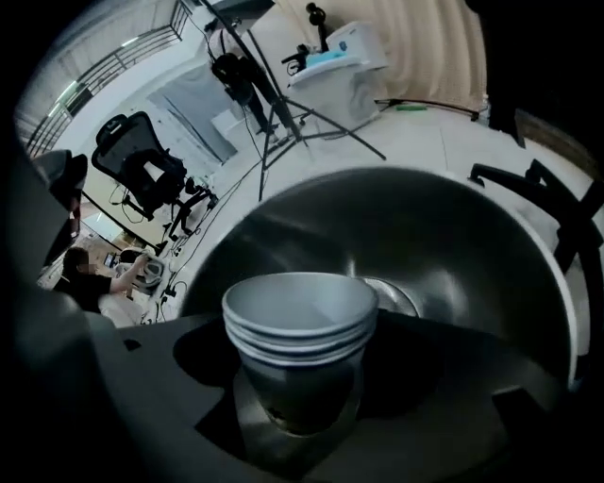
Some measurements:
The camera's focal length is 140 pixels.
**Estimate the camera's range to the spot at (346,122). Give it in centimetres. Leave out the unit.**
73.9

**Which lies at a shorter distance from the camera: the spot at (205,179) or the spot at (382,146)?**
spot at (382,146)

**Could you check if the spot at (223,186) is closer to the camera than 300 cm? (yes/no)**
Yes.

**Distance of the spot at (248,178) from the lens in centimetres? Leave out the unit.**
111.1

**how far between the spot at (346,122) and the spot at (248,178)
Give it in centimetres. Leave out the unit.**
86.1

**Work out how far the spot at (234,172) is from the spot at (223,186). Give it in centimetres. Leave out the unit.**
26.6

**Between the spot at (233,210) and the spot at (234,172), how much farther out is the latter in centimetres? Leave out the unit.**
59.6

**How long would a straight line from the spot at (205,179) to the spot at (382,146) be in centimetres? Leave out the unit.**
282.0

